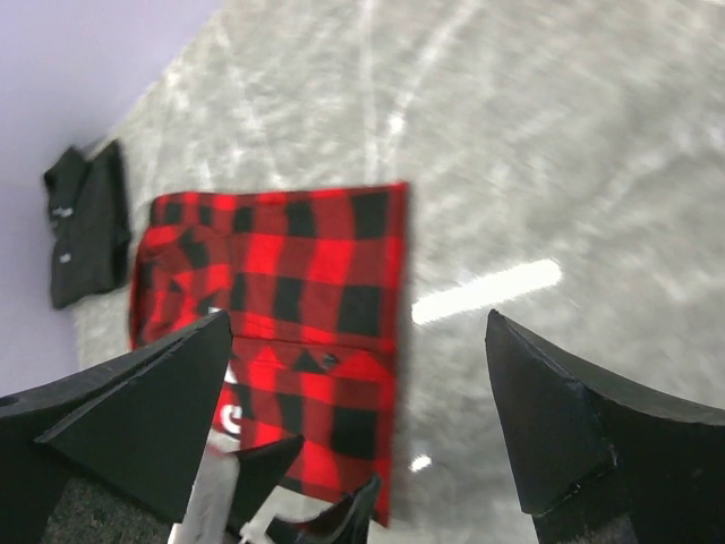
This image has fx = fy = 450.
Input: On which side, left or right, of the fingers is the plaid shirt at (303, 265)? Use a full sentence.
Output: Relative to the end effector, the plaid shirt at (303, 265) falls on the left.
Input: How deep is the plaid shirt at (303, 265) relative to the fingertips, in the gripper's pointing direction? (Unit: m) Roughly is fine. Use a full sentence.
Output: In the pointing direction, the distance still to close between the jaws and the plaid shirt at (303, 265) is 0.18 meters.
